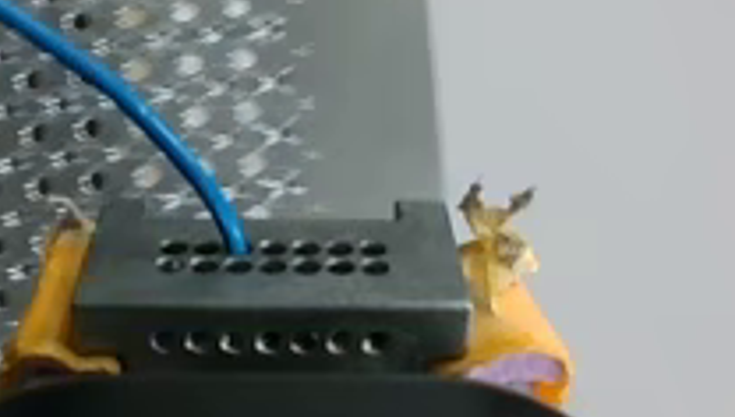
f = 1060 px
1. Give me the range from the camera to the surface at (x=464, y=167). (Unit: metres)
0.411 m
2. Guess how far the surface at (x=107, y=33) is from the lens. (Unit: metres)
0.387 m
3. What's the length of the vector from the surface at (x=531, y=174) to the surface at (x=464, y=167), in metres?
0.026 m
